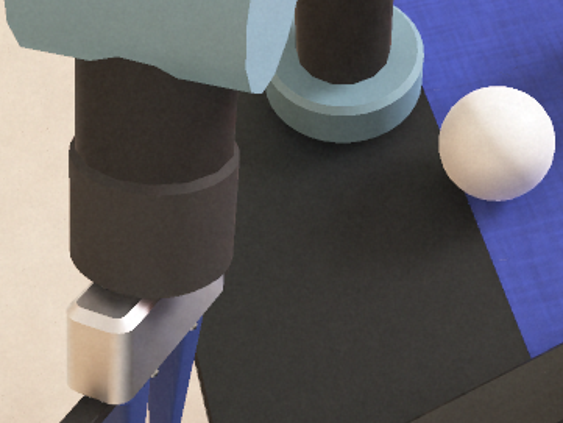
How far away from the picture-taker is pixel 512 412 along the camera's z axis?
29.79 inches

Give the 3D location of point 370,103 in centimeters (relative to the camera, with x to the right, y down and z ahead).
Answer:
(5.3, -6.4, 84.6)

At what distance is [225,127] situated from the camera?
0.488 meters

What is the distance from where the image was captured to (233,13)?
0.431 meters

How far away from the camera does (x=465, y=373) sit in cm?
78.4

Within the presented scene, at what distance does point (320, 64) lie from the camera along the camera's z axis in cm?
84.5

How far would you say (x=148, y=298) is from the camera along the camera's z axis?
51.2cm

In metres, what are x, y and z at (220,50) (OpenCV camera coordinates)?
(-0.019, -0.050, 0.440)

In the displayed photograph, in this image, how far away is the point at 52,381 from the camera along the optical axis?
1712 mm

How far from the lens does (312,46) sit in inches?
32.83

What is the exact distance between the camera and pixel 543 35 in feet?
3.005
